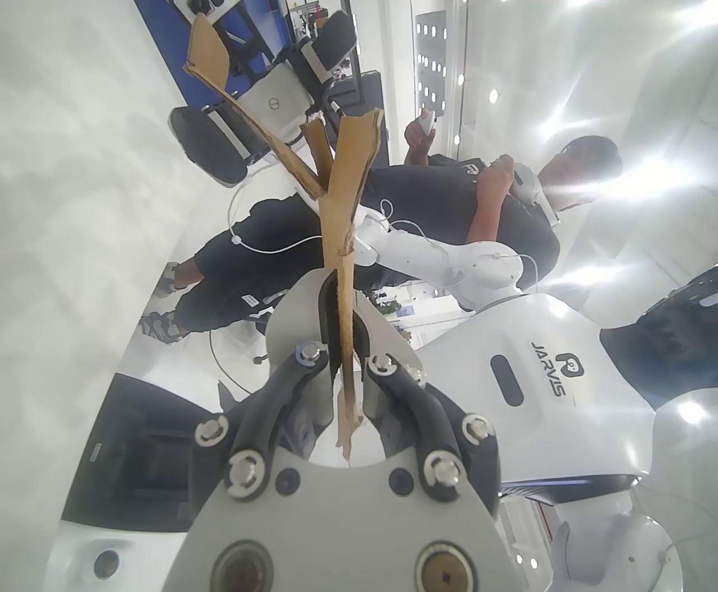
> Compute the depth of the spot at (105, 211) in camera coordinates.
Approximately 0.283 meters.
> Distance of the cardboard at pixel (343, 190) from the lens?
Approximately 0.106 meters.
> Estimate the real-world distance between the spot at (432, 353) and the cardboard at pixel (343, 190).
Approximately 0.398 meters.
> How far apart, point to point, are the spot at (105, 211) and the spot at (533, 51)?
Approximately 6.020 meters.
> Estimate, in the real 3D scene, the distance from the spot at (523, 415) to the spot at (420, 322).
Approximately 5.740 meters.
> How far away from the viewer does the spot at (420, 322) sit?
Approximately 5.888 meters.
